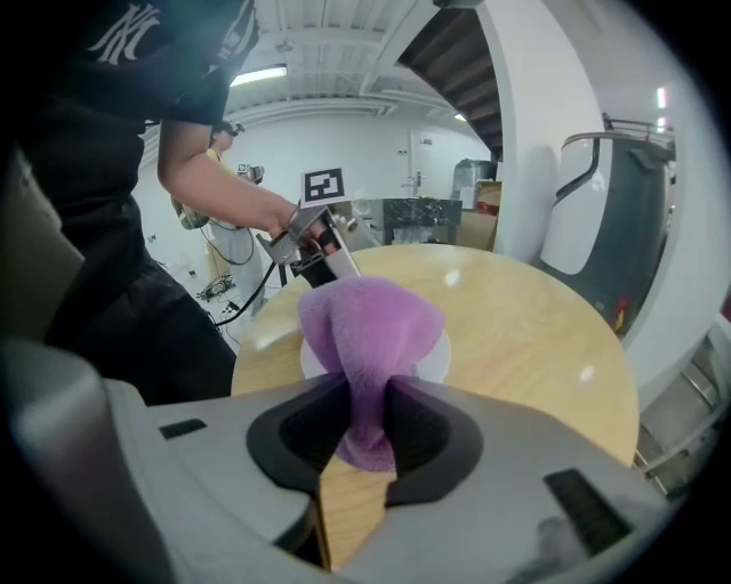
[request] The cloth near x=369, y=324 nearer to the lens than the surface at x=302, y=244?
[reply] Yes.
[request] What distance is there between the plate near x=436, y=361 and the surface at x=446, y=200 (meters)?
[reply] 0.942
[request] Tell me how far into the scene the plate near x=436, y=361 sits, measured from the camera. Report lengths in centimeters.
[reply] 15.4
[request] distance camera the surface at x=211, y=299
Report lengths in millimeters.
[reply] 1683
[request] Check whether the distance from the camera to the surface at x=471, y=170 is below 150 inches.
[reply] Yes.
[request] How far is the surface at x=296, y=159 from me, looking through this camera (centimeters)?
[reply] 240.4
